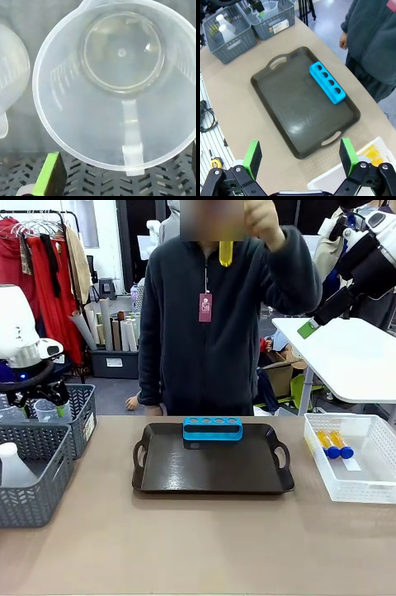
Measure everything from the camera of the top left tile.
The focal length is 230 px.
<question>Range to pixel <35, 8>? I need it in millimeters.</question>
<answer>209 mm</answer>
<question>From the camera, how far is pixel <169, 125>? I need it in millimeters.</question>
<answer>145 mm</answer>
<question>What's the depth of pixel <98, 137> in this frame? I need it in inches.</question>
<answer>6.1 in</answer>
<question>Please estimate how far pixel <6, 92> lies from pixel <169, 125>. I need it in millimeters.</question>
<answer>130 mm</answer>
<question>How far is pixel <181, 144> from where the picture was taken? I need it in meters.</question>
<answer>0.124 m</answer>
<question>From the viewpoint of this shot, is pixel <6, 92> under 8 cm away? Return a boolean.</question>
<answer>false</answer>
